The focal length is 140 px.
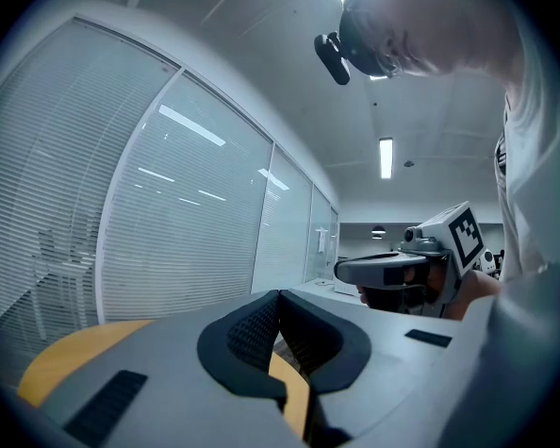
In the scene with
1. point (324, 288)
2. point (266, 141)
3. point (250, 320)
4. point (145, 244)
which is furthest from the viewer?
point (324, 288)

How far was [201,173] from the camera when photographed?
0.948 m

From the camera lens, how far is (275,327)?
0.094m

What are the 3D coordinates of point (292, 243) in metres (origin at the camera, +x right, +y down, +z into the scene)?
(0.178, 0.278, 1.973)

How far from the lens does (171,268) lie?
2.503 feet

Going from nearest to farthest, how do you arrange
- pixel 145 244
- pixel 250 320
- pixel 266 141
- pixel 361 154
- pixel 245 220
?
pixel 250 320 < pixel 145 244 < pixel 245 220 < pixel 266 141 < pixel 361 154

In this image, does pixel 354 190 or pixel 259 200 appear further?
pixel 354 190

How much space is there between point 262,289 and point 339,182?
379.6cm

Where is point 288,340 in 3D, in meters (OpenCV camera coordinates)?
(0.007, 0.084, 0.086)

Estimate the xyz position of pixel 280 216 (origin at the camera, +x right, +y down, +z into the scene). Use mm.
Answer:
(6, -94, 1754)

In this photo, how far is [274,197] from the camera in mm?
1661

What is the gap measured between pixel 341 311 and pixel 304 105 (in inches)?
120.19

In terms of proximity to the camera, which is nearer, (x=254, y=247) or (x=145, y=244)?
(x=145, y=244)

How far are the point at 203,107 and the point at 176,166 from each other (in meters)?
0.593

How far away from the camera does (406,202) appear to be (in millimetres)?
3373

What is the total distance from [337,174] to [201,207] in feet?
12.387

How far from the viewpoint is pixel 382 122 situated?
6.964ft

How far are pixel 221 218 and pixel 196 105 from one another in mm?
974

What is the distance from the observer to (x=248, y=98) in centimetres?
127.5

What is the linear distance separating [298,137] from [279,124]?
1.787 ft

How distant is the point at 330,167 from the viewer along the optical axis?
10.997 feet

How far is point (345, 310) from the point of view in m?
0.068
